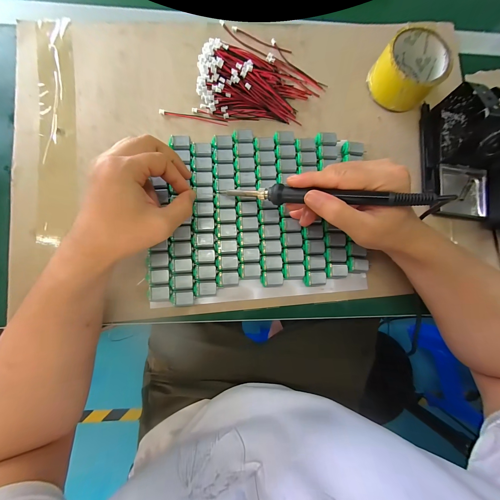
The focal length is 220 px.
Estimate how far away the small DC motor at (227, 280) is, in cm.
27.1
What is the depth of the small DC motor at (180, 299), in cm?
26.7
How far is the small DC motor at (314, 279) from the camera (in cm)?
27.8
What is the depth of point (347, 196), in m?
0.210
